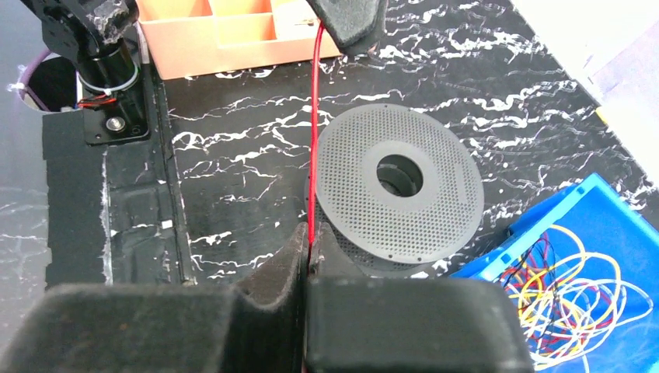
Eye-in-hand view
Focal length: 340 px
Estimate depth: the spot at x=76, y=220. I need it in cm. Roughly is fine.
Roughly 35 cm

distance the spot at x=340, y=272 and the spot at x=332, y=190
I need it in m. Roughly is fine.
Roughly 0.26 m

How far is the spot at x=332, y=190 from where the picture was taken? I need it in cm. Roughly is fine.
Roughly 35 cm

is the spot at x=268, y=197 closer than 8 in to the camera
No

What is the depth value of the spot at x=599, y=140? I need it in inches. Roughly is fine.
Roughly 22 in

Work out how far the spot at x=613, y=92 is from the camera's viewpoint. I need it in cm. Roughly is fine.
Roughly 59 cm

